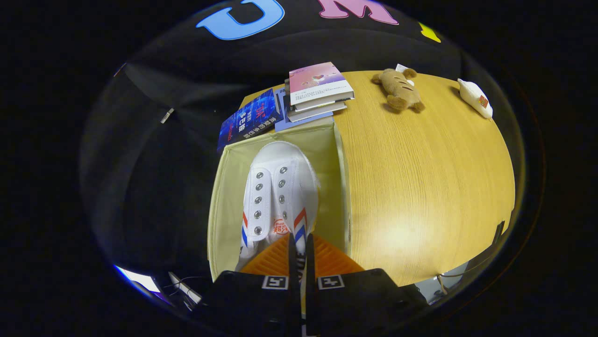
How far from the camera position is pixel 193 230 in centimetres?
62.5

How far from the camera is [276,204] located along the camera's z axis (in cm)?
14.8

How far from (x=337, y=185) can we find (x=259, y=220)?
222 millimetres

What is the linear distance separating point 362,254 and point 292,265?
233 millimetres

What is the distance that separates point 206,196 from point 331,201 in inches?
30.15

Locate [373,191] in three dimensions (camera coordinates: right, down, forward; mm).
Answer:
(148, 40, 296)

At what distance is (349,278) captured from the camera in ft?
0.203

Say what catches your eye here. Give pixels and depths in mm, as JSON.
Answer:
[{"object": "open pale-yellow fabric storage box", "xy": [224, 196], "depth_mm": 226}, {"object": "light wooden table", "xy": [420, 187], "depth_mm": 258}]

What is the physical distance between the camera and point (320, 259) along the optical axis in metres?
0.094

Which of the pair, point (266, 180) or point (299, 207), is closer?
point (299, 207)

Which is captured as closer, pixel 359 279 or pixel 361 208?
pixel 359 279

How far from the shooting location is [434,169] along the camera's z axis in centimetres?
25.7

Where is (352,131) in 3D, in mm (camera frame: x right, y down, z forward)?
(128, -128, 372)

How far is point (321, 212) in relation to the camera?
314mm

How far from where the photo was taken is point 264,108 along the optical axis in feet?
1.372

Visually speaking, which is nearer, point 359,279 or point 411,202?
point 359,279

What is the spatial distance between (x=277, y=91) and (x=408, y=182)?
0.550 m

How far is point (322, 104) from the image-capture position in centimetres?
34.7
